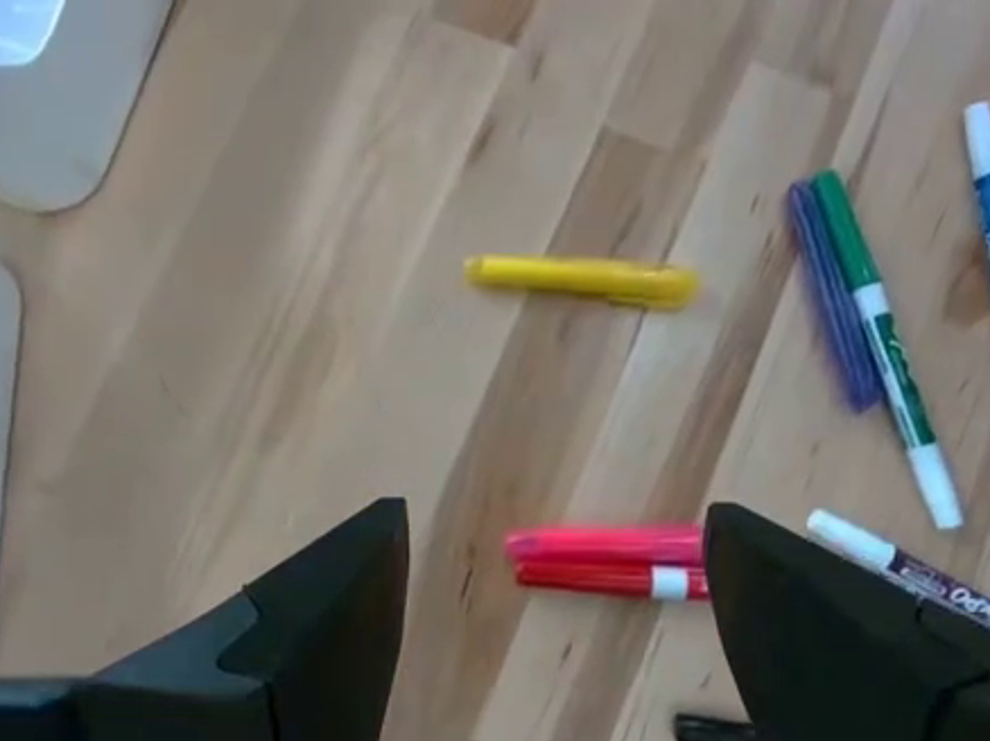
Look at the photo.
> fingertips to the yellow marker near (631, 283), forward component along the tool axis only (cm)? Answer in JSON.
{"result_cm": 17.2}
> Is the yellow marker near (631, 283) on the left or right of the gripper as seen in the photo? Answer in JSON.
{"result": "right"}
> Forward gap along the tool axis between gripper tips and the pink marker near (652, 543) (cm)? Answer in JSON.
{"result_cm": 12.7}
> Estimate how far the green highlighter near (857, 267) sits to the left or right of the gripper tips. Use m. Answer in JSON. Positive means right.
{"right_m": 0.118}
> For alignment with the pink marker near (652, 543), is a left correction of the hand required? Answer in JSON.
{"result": false}
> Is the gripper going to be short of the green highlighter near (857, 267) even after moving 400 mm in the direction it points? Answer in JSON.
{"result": false}
